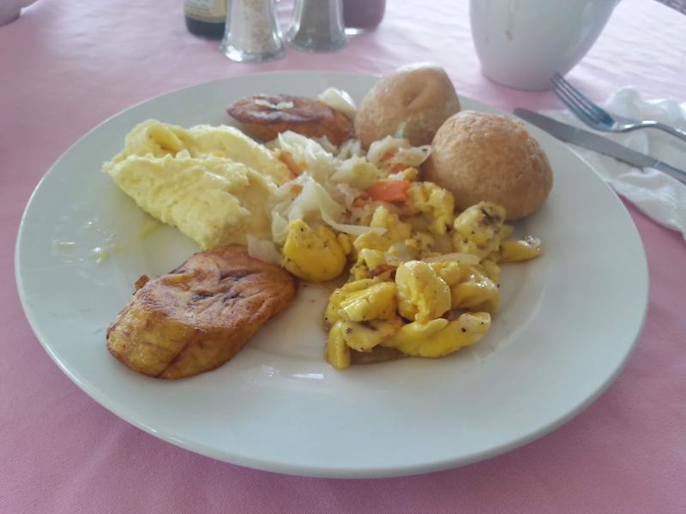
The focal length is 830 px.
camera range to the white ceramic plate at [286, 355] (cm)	33.4
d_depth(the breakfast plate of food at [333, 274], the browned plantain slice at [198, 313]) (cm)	5.2
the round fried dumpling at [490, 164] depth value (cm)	39.5
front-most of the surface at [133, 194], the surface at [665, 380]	surface at [665, 380]
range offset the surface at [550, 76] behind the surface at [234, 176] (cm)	13.9
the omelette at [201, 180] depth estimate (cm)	39.4
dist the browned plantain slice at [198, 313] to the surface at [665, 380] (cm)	19.1
